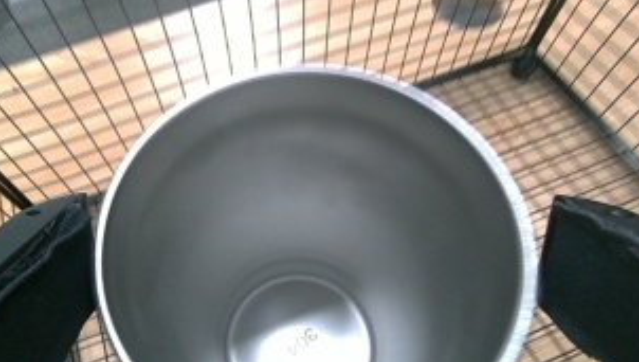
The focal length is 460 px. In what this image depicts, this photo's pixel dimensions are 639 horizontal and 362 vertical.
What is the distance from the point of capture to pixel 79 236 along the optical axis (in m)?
0.075

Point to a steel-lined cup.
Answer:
[307, 267]

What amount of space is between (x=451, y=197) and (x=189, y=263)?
0.069 m

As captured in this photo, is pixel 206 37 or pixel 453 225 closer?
pixel 453 225

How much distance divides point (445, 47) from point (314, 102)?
238 mm

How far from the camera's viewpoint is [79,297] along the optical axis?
75 mm

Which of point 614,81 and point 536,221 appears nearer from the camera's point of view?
point 536,221

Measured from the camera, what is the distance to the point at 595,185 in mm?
272

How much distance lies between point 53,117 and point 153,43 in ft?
0.289

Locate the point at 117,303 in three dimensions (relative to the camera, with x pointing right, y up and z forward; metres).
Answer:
(-0.037, -0.023, 0.080)

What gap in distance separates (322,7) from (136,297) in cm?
29.9

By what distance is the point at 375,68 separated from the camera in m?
0.316

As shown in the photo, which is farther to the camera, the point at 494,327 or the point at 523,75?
the point at 523,75

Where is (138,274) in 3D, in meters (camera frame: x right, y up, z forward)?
(-0.041, -0.021, 0.099)

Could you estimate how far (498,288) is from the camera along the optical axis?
0.091 meters

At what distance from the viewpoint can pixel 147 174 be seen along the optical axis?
0.335ft

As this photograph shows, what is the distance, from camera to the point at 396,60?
32.2 centimetres

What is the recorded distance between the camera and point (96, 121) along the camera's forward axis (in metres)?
0.284
